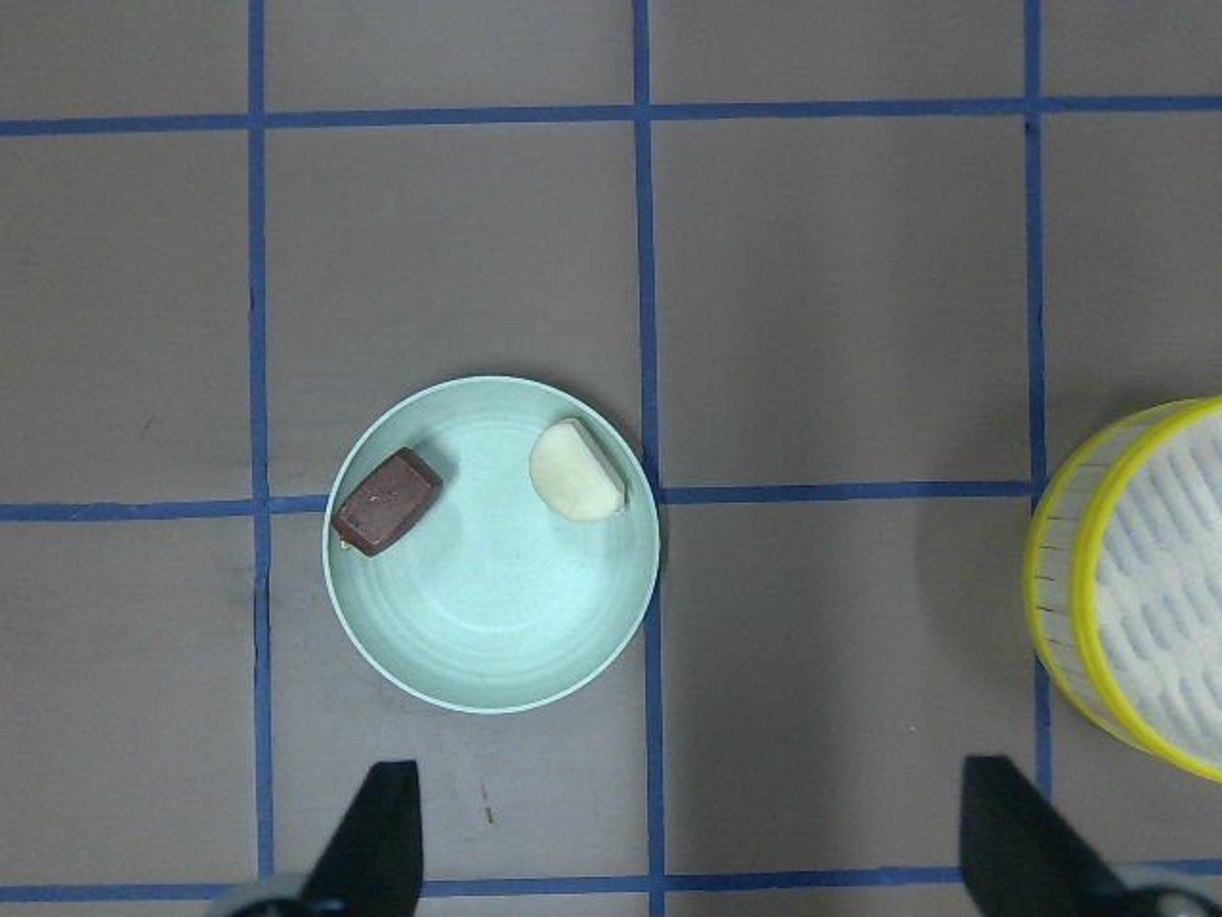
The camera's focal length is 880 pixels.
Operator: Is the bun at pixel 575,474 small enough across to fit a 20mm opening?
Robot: no
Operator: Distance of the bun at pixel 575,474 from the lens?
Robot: 20.1in
